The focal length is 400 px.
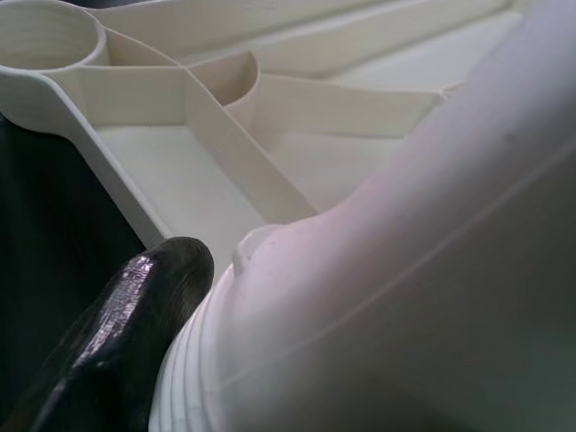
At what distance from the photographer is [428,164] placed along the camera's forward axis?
0.07 metres

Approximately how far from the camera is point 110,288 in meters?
0.07

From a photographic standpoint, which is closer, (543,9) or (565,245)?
(565,245)

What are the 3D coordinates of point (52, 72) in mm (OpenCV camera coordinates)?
(-94, -57, 157)

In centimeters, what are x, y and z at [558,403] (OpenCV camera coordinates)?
(4.0, 2.8, 6.1)

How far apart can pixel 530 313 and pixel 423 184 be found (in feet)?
0.09

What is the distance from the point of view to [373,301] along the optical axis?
6.7 cm

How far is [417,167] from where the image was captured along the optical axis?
7.6 centimetres

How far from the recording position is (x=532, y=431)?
61 mm

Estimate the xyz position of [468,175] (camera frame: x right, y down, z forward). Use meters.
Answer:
(0.031, -0.007, 0.071)

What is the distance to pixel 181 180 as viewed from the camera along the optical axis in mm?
171

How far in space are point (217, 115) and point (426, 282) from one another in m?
0.15

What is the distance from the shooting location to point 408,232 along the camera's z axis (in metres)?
0.07

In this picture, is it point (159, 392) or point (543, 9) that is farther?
point (543, 9)

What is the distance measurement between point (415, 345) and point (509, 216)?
26mm

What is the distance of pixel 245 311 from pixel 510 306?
0.138ft

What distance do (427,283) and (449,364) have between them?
1.3 centimetres

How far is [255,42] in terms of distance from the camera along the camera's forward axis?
23.0 cm

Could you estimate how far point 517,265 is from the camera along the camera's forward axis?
0.212 ft
